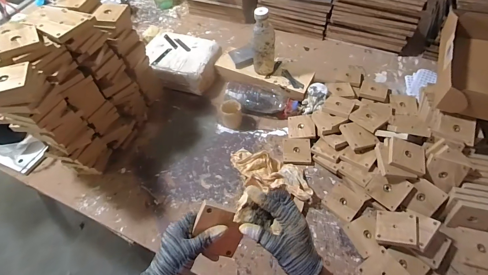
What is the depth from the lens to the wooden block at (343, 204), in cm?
70.8
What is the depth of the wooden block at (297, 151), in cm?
80.3
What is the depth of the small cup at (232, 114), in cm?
86.7
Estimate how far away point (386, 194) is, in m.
0.662
